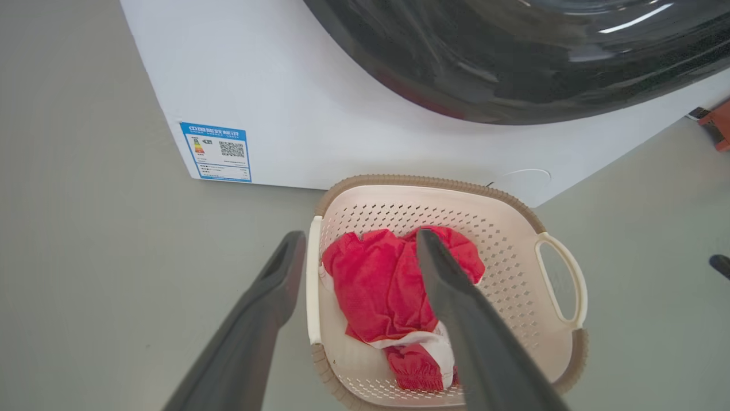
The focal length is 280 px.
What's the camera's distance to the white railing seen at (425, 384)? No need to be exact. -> This photo doesn't show any white railing.
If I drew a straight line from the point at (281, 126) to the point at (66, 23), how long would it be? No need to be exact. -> 0.51 m.
